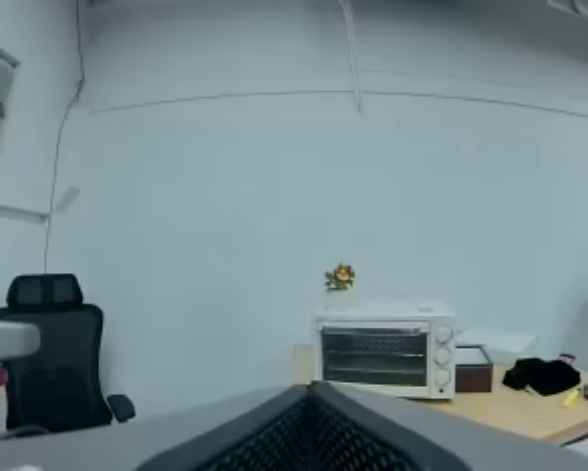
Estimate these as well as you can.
Of the two, the spot at pixel [435, 286] and the spot at pixel [462, 387], the farther is the spot at pixel [435, 286].
Weighing the spot at pixel [226, 427] against the spot at pixel [433, 288] for camera distance, the nearer is the spot at pixel [226, 427].
The camera sees the spot at pixel [542, 51] at a depth of one hundred sixty-seven centimetres.
Measured point to point, the spot at pixel [367, 73] and the spot at pixel [226, 427] are one hundred ninety-five centimetres apart.
Along the camera's viewing axis, the spot at pixel [482, 230] is one hundred fifty-seven centimetres out.
The camera sees the spot at pixel [367, 73] at a depth of one hundred sixty-seven centimetres.
